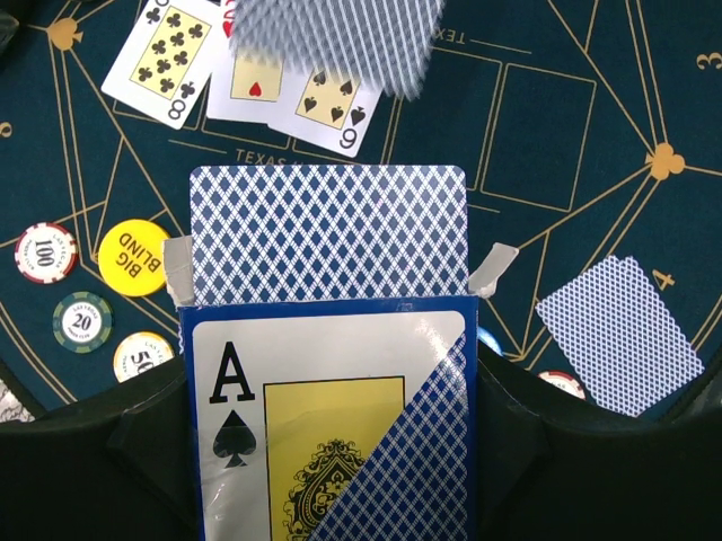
Prompt: What would you say the width of the green-rimmed chip is, in cm? Tell me briefly.
Response: Around 4.0 cm, I'd say.

Prompt: Straight-line distance, the yellow big-blind disc at pixel x=131, y=248 to the green-rimmed chip at pixel x=84, y=315, in cm? Tell me briefly.
Response: roughly 5.4 cm

